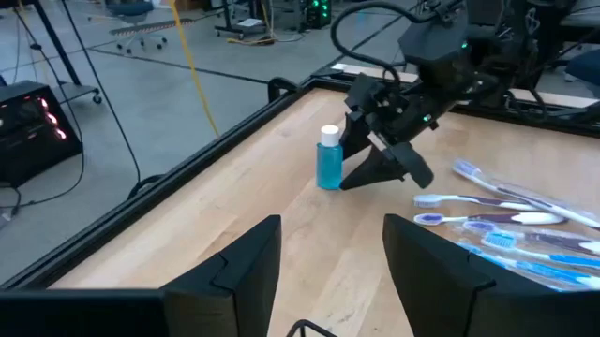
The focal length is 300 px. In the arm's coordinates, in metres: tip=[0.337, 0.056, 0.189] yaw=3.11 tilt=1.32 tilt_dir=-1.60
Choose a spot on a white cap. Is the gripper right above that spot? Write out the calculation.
White cap: pixel (330, 130)
Where the gripper would land: below the image
Offset right in the image ≈ 0.023 m
Offset up in the image ≈ 0.261 m
Image right, in the arm's axes = (cos(yaw), sin(yaw)) = (cos(3.11), sin(3.11)) = (-1.000, 0.032)
Image up, in the arm's axes = (-sin(yaw), cos(yaw)) = (-0.032, -1.000)
Move = offset right × image right + offset up × image up = 0.023 × (-1.000, 0.032) + 0.261 × (-0.032, -1.000) = (-0.031, -0.260) m
Goal = tip + move = (0.337, 0.056) + (-0.031, -0.260) = (0.306, -0.204) m
Distance to move = √((-0.031)² + (-0.260)²) = 0.262 m
Lined up (within 0.02 m)? 0.262 ≥ 0.02, so no
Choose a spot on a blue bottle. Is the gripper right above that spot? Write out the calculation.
Blue bottle: pixel (330, 154)
Where the gripper would land: below the image
Offset right in the image ≈ 0.023 m
Offset up in the image ≈ 0.253 m
Image right, in the arm's axes = (cos(yaw), sin(yaw)) = (cos(3.11), sin(3.11)) = (-1.000, 0.032)
Image up, in the arm's axes = (-sin(yaw), cos(yaw)) = (-0.032, -1.000)
Move = offset right × image right + offset up × image up = 0.023 × (-1.000, 0.032) + 0.253 × (-0.032, -1.000) = (-0.031, -0.252) m
Goal = tip + move = (0.337, 0.056) + (-0.031, -0.252) = (0.306, -0.196) m
Distance to move = √((-0.031)² + (-0.252)²) = 0.254 m
Lined up (within 0.02 m)? 0.254 ≥ 0.02, so no
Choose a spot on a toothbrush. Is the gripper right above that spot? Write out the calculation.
Toothbrush: pixel (429, 219)
Where the gripper would land: below the image
Offset right in the image ≈ 0.136 m
Offset up in the image ≈ 0.181 m
Image right, in the arm's axes = (cos(yaw), sin(yaw)) = (cos(3.11), sin(3.11)) = (-1.000, 0.032)
Image up, in the arm's axes = (-sin(yaw), cos(yaw)) = (-0.032, -1.000)
Move = offset right × image right + offset up × image up = 0.136 × (-1.000, 0.032) + 0.181 × (-0.032, -1.000) = (-0.142, -0.177) m
Goal = tip + move = (0.337, 0.056) + (-0.142, -0.177) = (0.195, -0.121) m
Distance to move = √((-0.142)² + (-0.177)²) = 0.227 m
Lined up (within 0.02 m)? 0.227 ≥ 0.02, so no
